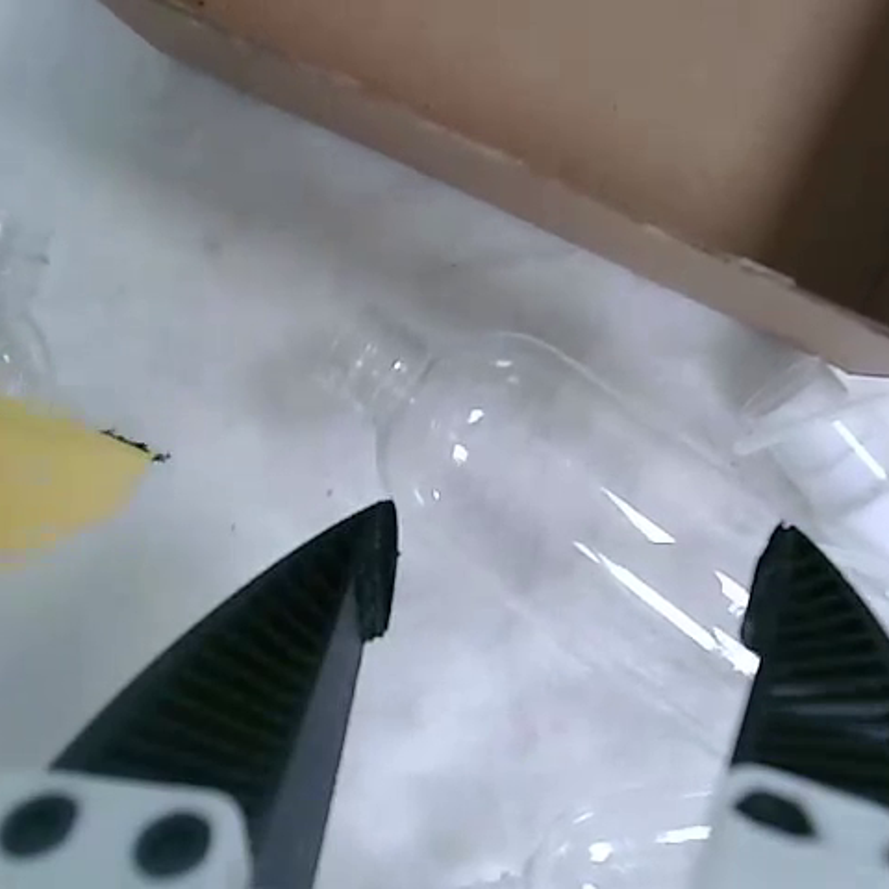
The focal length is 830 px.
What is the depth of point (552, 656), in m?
0.190
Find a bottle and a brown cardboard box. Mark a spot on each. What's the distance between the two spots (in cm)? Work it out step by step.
Bottle: at (615, 532), depth ≈ 18.8 cm
Brown cardboard box: at (808, 165), depth ≈ 18.1 cm
Gap across the image ≈ 8.9 cm
Depth gap = 18.8 - 18.1 = 0.7 cm
Distance = √(gap across the image² + depth gap²) = √(8.9² + 0.7²) = 8.9 cm
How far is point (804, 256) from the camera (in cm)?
18.1
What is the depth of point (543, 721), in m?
0.190
